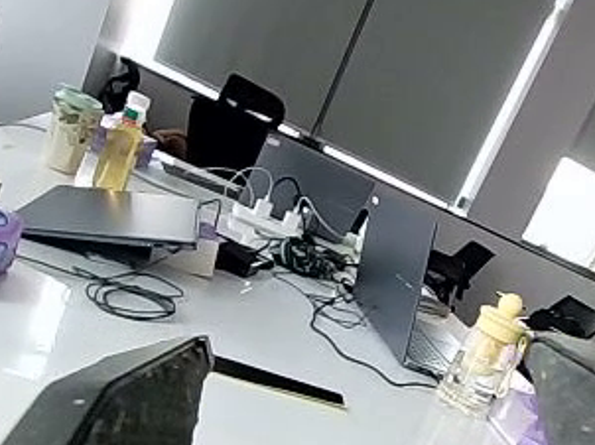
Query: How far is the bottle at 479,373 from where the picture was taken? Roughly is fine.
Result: approximately 85 centimeters
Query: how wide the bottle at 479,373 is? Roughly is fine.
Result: approximately 8 centimeters
